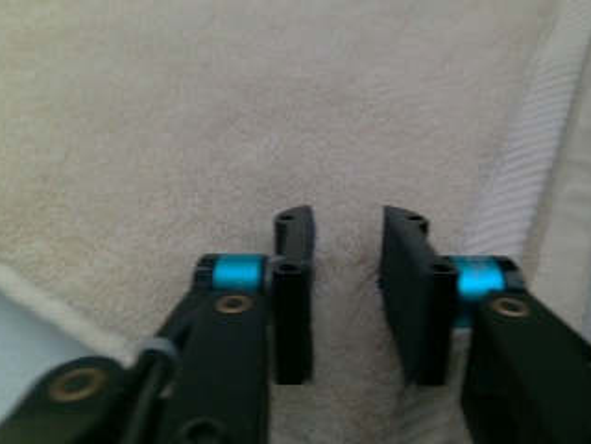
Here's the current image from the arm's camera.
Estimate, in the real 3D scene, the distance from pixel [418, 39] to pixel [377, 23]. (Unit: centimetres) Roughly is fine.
Around 2 cm

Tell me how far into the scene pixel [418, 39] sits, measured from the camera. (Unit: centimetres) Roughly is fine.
Around 16 cm

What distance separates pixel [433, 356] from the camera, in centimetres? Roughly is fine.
Around 8 cm

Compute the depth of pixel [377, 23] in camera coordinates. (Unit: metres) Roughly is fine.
Around 0.17 m

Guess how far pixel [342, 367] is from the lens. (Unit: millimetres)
Around 98 mm

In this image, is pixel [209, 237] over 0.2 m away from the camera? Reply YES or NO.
NO

